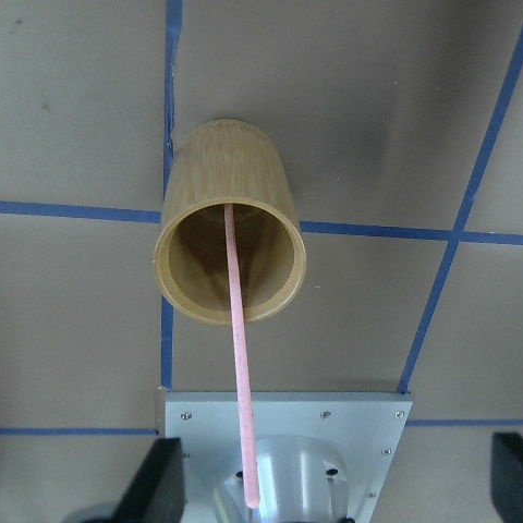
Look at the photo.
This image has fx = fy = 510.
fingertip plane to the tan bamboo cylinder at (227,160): 0.139 metres
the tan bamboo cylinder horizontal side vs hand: Left
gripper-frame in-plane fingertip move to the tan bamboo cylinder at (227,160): 0.052 metres to the left / 0.100 metres up
